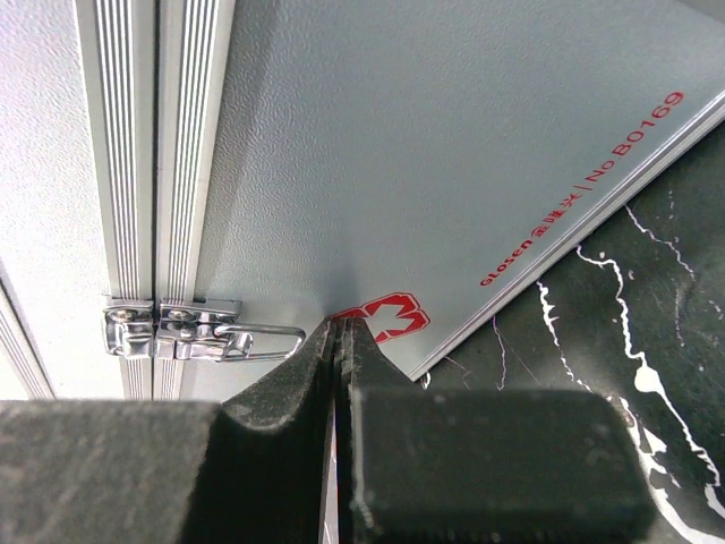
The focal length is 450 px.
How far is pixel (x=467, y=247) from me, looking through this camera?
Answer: 12.7 cm.
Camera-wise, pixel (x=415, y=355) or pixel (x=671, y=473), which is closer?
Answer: Pixel (x=671, y=473).
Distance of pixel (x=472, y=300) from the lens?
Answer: 15.6 cm.
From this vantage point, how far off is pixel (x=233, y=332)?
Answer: 13.0 cm.
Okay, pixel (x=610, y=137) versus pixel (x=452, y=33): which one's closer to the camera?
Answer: Pixel (x=452, y=33).
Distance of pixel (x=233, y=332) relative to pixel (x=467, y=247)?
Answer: 7.2 cm.
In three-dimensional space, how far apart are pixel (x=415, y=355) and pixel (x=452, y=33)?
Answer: 13.8 cm.
